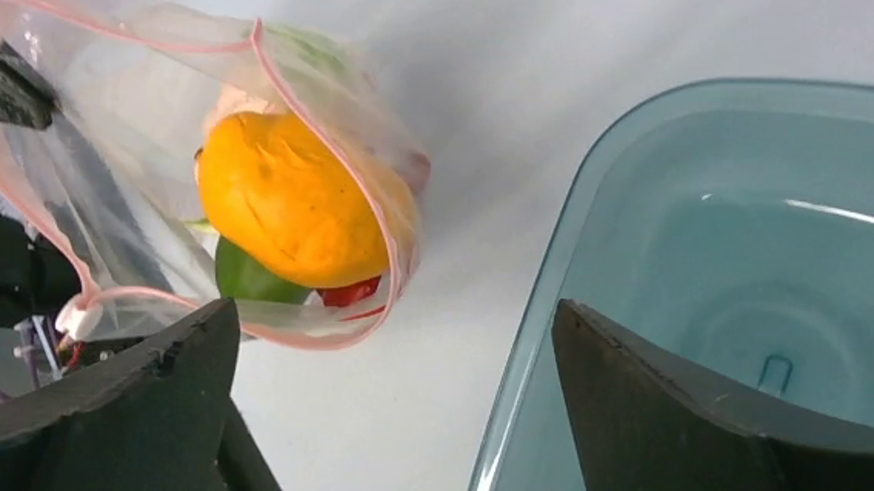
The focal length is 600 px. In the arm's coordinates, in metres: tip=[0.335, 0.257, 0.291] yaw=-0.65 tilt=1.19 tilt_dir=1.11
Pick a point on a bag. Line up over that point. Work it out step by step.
Bag: at (53, 171)
Where the gripper would land: (579, 364)
Gap right in the picture ≈ -0.159 m
Gap up in the picture ≈ 0.067 m
Picture right, in the arm's axes = (cos(yaw), sin(yaw)) = (cos(-0.65), sin(-0.65)) = (0.796, -0.605)
Picture up, in the arm's axes = (-sin(yaw), cos(yaw)) = (0.605, 0.796)
Move = gap right × picture right + gap up × picture up = -0.159 × (0.796, -0.605) + 0.067 × (0.605, 0.796) = (-0.086, 0.150) m
Target = tip + move = (0.335, 0.257) + (-0.086, 0.150) = (0.249, 0.407) m
Length of the move = √((-0.086)² + 0.150²) = 0.173 m
Lined up before the move (within 0.02 m)? 0.173 ≥ 0.02, so no
